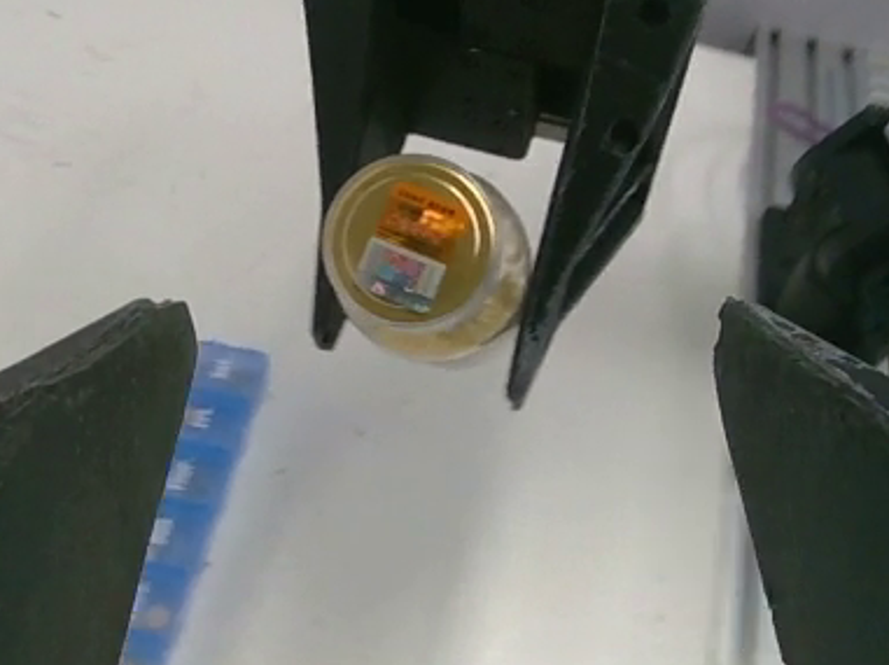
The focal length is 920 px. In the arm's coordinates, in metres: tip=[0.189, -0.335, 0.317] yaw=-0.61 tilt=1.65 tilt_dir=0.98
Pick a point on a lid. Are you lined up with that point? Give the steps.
Lid: at (411, 225)
Spot straight below the gripper: below the image
Error right in the image ≈ -0.006 m
Error up in the image ≈ 0.048 m
Image right, in the arm's axes = (cos(yaw), sin(yaw)) = (cos(-0.61), sin(-0.61)) = (0.820, -0.573)
Image up, in the arm's axes = (-sin(yaw), cos(yaw)) = (0.573, 0.820)
Move = error right × image right + error up × image up = -0.006 × (0.820, -0.573) + 0.048 × (0.573, 0.820) = (0.023, 0.043) m
Goal = tip + move = (0.189, -0.335) + (0.023, 0.043) = (0.212, -0.292) m
Distance to move = √(0.023² + 0.043²) = 0.049 m
Lined up (within 0.02 m)? 0.049 ≥ 0.02, so no
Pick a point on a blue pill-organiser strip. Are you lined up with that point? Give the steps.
Blue pill-organiser strip: at (229, 381)
Spot straight below the gripper: below the image
Error right in the image ≈ -0.077 m
Error up in the image ≈ 0.159 m
Image right, in the arm's axes = (cos(yaw), sin(yaw)) = (cos(-0.61), sin(-0.61)) = (0.820, -0.573)
Image up, in the arm's axes = (-sin(yaw), cos(yaw)) = (0.573, 0.820)
Move = error right × image right + error up × image up = -0.077 × (0.820, -0.573) + 0.159 × (0.573, 0.820) = (0.028, 0.175) m
Goal = tip + move = (0.189, -0.335) + (0.028, 0.175) = (0.217, -0.160) m
Distance to move = √(0.028² + 0.175²) = 0.177 m
Lined up (within 0.02 m)? 0.177 ≥ 0.02, so no
